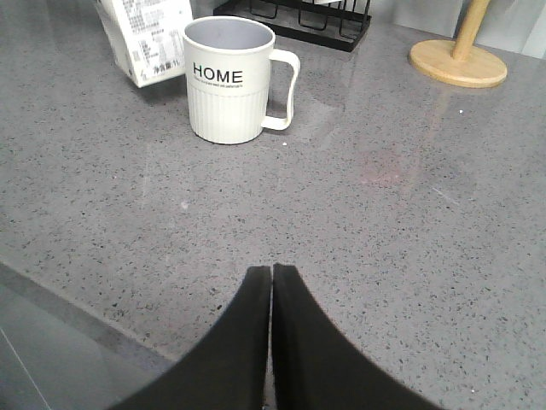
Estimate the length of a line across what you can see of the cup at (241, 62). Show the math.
Physical size ≈ 12.2 cm
Edges: (238, 17), (248, 140)
Size in the image = sqrt((248 - 238)^2 + (140 - 17)^2) = 123 px
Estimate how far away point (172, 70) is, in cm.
42.8
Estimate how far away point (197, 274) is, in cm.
29.3
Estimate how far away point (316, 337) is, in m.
0.078
